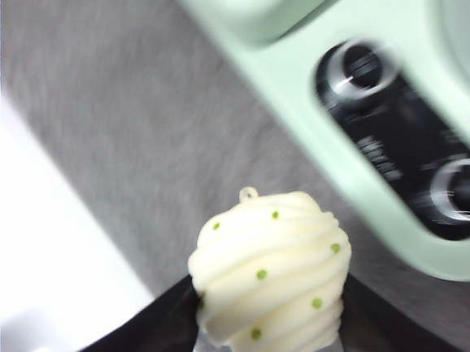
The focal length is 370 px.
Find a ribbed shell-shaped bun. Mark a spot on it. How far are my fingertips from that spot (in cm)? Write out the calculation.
Where the fingertips would meet: at (269, 281), depth: about 12.3 cm
Ribbed shell-shaped bun: at (268, 264), depth: about 10.5 cm
Ahead = object depth - fingertip depth = 10.5 - 12.3 = -1.8 cm
Right of the fingertips: about 0.0 cm
Down from the fingertips: about -0.9 cm
Straight-line distance = sqrt(ahead^2 + right^2 + down^2) = sqrt((-1.8)^2 + 0.0^2 + (-0.9)^2) = 2.0 cm
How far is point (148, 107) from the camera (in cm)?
27.7
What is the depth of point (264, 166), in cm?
26.6
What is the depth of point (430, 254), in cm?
20.0
